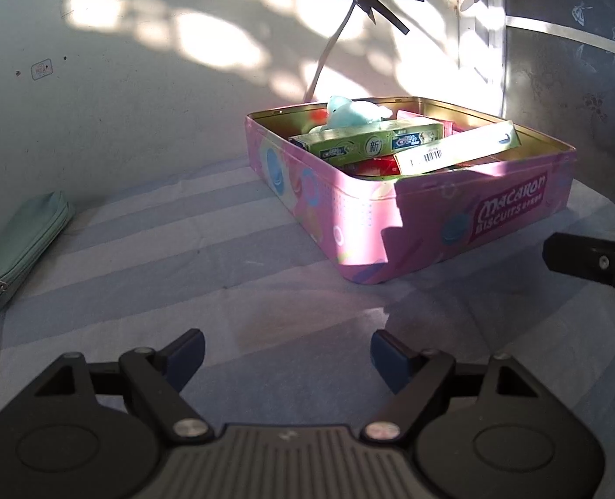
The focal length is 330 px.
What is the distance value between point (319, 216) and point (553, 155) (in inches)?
9.01

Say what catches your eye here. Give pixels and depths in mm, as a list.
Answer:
- pale blue toy [353, 111]: 374 mm
- long green box [366, 144]: 333 mm
- pink tin [386, 222]: 187 mm
- teal pouch [10, 257]: 233 mm
- striped cloth [162, 249]: 267 mm

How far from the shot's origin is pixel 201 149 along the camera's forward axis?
0.46m

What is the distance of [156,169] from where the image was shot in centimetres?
44.4

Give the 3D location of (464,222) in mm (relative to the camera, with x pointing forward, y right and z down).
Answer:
(215, 113, -20)

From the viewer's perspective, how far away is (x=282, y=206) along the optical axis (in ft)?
1.04

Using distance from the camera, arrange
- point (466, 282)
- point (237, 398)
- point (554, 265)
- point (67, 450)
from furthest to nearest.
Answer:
point (466, 282) > point (237, 398) > point (554, 265) > point (67, 450)

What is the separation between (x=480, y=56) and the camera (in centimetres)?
52.6

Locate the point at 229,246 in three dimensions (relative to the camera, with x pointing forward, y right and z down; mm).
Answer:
(263, -64, -3)

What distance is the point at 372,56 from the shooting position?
49.2 centimetres

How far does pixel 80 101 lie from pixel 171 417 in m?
0.47

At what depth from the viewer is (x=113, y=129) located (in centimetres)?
38.4

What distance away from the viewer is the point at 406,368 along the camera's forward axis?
0.10 metres

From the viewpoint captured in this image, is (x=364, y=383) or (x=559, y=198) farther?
(x=559, y=198)

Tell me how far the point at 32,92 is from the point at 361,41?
0.52m

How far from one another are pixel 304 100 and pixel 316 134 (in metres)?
0.20

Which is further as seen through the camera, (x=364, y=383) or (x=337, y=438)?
(x=364, y=383)

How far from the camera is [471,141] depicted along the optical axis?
266mm
